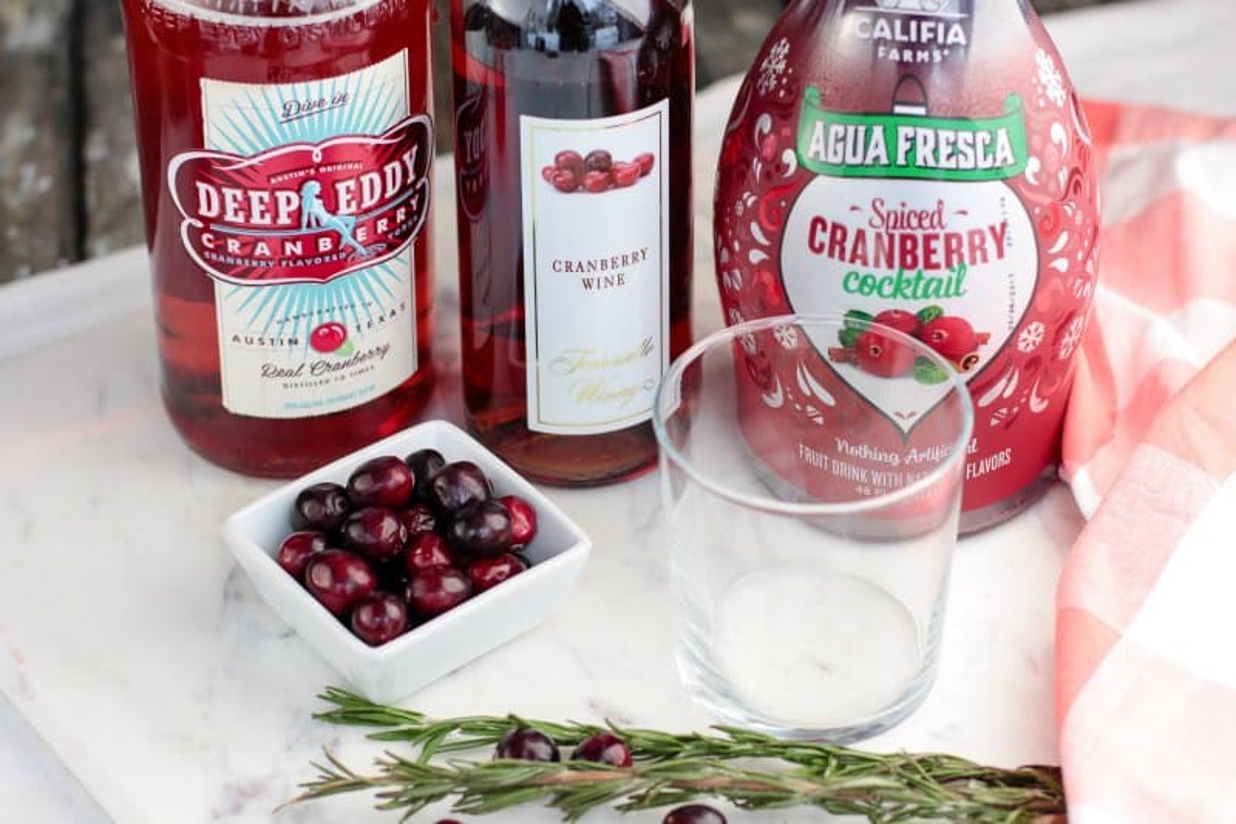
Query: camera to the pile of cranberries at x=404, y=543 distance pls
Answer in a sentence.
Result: It's roughly 80.7 centimeters from the lens.
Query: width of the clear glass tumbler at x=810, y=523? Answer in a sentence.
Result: I'd estimate 8.0 centimeters.
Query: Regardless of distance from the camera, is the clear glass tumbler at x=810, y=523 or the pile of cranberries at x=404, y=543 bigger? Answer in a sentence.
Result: The clear glass tumbler is larger.
